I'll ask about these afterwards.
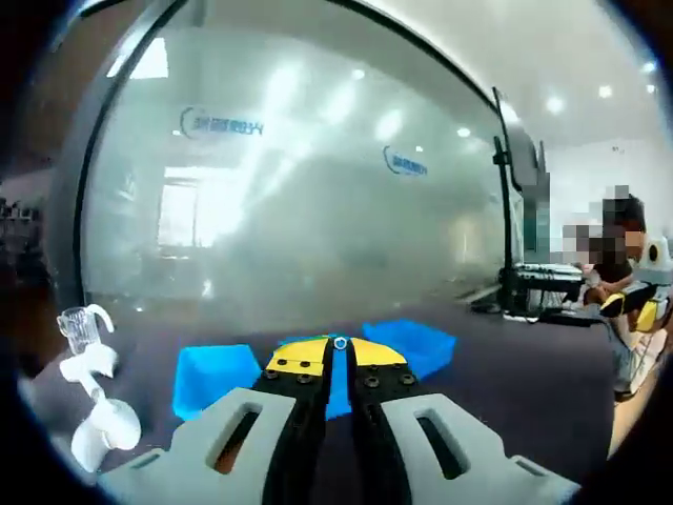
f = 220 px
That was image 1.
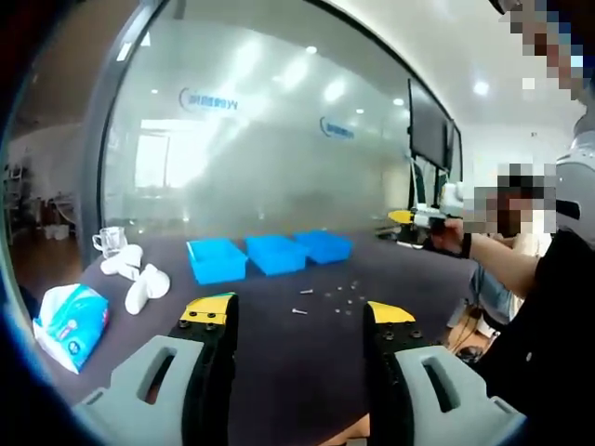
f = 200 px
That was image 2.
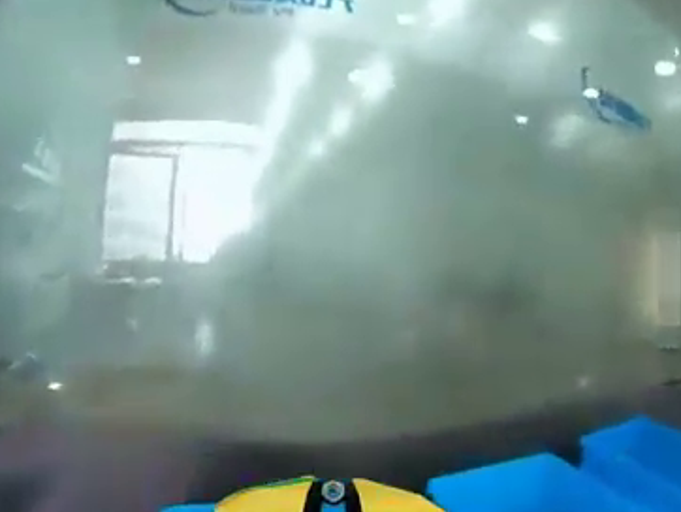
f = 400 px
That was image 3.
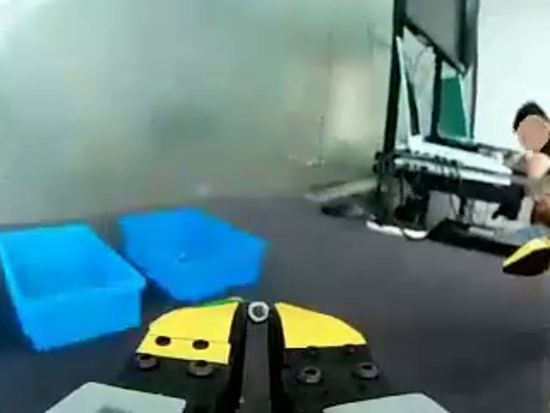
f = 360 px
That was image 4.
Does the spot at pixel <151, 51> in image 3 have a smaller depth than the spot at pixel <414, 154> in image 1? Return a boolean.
True

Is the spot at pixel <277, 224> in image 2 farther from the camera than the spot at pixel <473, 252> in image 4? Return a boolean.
True

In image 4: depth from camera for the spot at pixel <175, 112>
693 mm

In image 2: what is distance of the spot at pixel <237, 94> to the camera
638 mm

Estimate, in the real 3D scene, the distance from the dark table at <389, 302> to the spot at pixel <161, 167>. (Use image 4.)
505 mm

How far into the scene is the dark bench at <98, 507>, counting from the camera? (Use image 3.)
222 mm

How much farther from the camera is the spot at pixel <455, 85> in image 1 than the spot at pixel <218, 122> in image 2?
456 mm

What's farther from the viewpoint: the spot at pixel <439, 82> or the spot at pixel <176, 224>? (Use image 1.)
The spot at pixel <439, 82>

